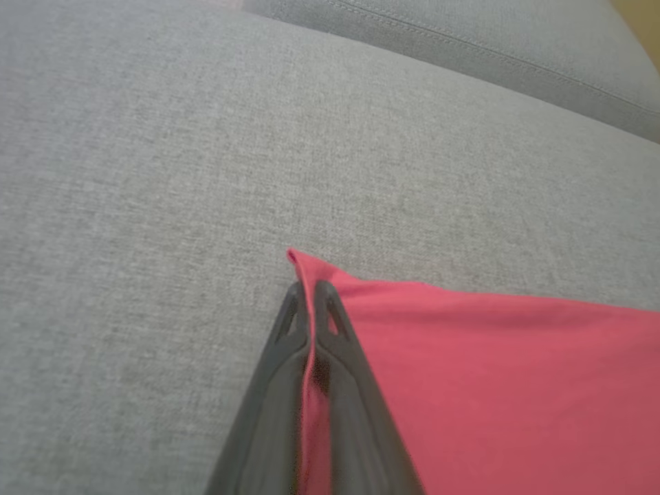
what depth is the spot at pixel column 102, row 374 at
8.3 centimetres.
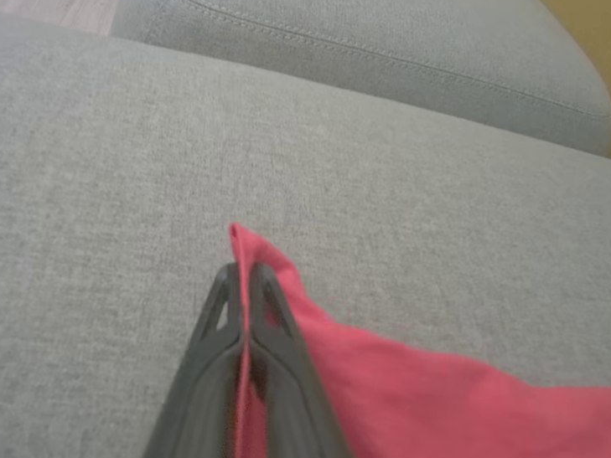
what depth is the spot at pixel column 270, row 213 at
15.2 centimetres.
